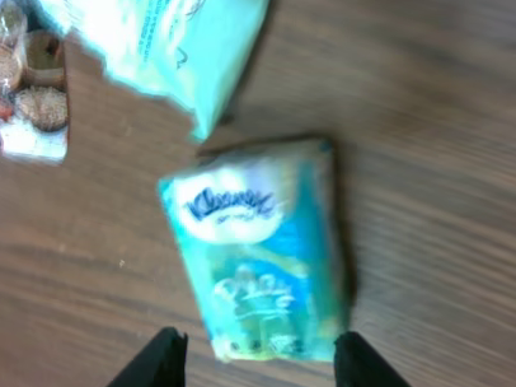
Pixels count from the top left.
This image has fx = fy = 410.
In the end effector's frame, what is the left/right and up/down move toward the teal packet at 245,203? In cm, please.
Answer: left: 0.8 centimetres; up: 1.9 centimetres
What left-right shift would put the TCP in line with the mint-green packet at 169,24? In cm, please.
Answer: left: 2.8 centimetres
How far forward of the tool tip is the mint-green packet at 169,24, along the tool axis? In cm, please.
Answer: 5.0 centimetres
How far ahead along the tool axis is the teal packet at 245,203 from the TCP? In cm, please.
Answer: 4.0 centimetres
